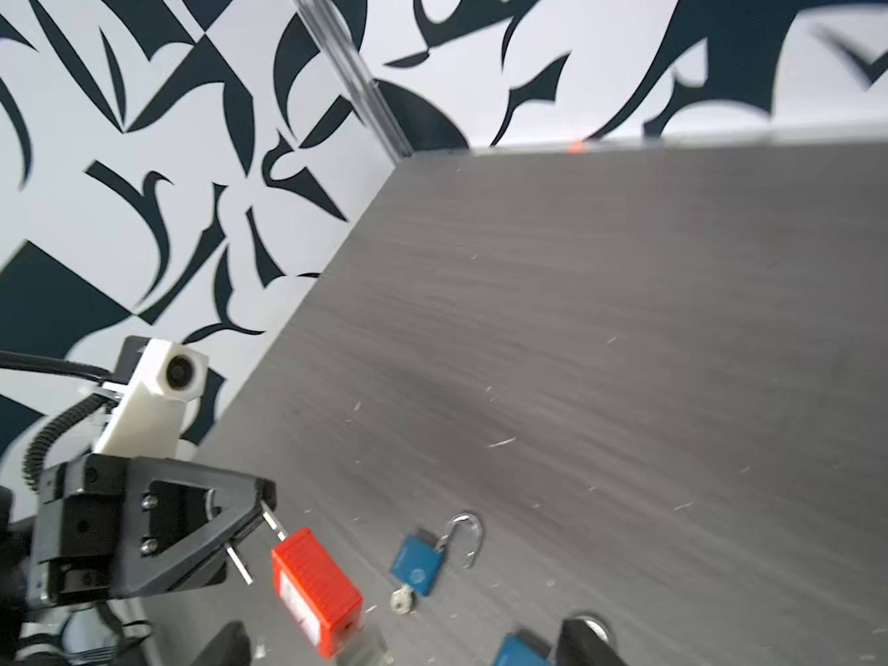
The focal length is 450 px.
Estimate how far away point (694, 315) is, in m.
0.35
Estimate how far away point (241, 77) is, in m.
0.63
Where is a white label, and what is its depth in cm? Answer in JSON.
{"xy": [291, 595], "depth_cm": 20.3}
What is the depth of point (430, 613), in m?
0.35
